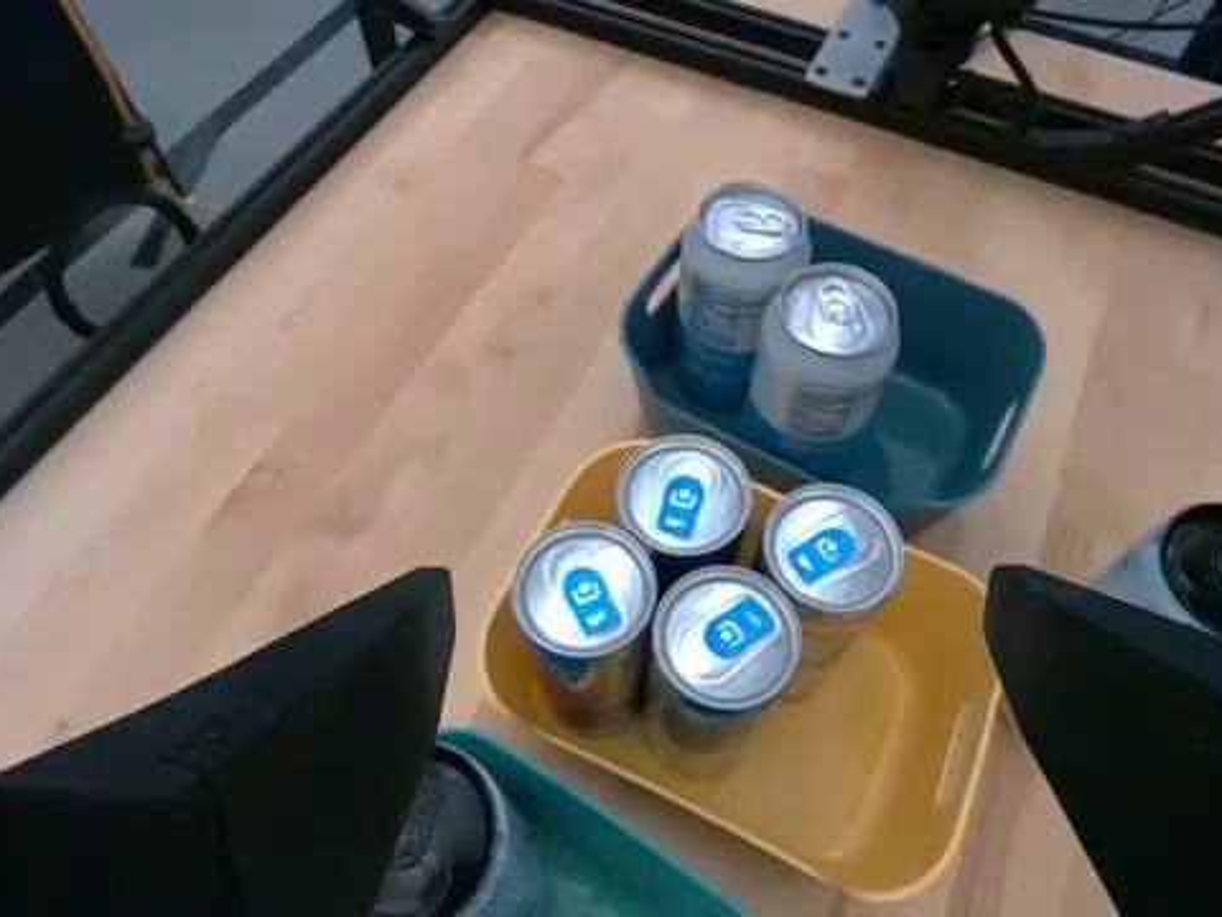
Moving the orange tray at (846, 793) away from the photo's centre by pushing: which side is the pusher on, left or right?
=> Left
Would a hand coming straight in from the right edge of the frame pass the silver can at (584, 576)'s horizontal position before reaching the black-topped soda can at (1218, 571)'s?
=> No
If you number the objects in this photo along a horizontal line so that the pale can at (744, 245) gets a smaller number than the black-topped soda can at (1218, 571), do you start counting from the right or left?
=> Left
